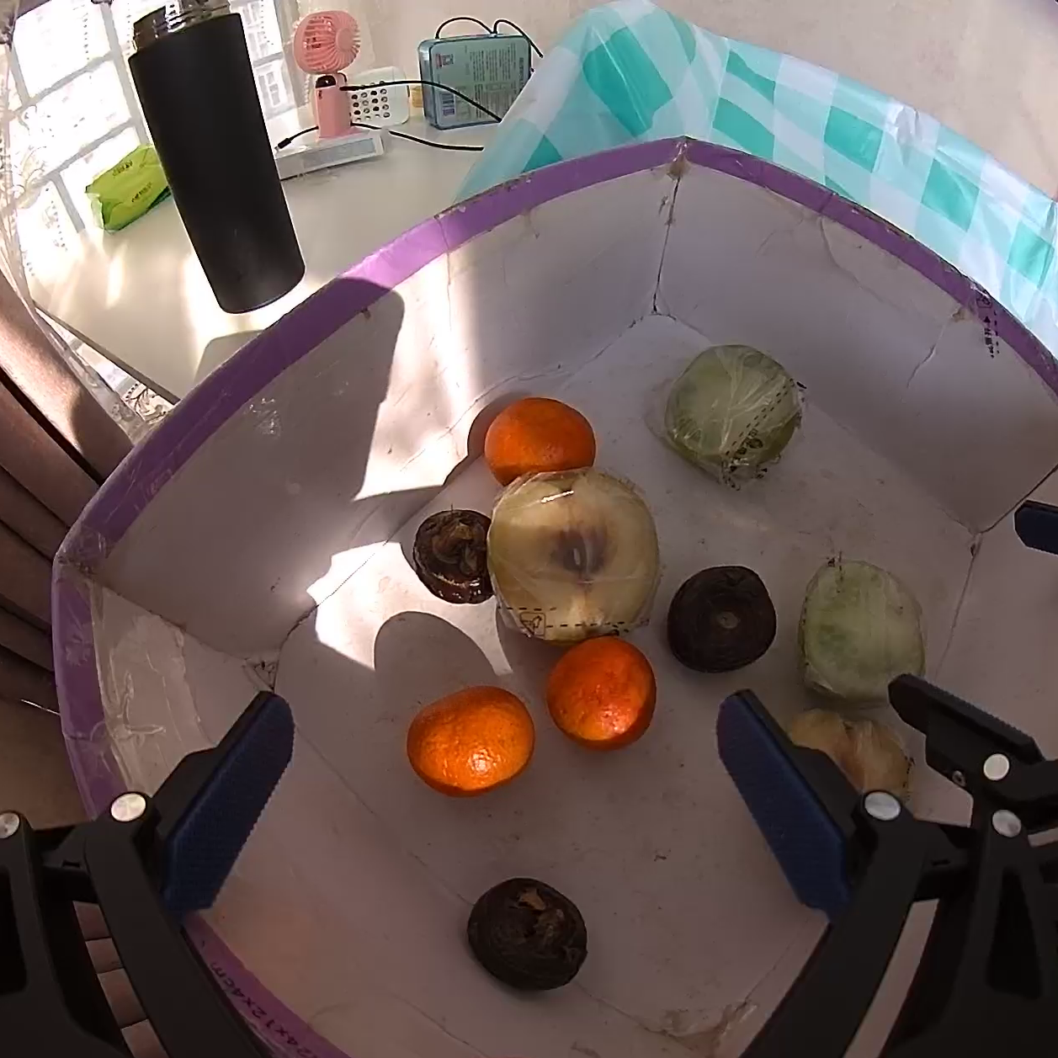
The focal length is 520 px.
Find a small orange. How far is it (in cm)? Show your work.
Pixel: (534, 434)
Opposite edges: (484, 448), (588, 425)
Size in pixels = sqrt((588 - 484)^2 + (448 - 425)^2) = 107 px
Physical size: about 4.5 cm
Distance = focal length * physical size / size in pixels = 520 * 4.5 / 107 = 21.9 cm
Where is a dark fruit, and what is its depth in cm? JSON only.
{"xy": [525, 933], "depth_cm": 12.6}
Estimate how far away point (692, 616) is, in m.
0.18
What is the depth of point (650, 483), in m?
0.23
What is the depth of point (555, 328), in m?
0.23
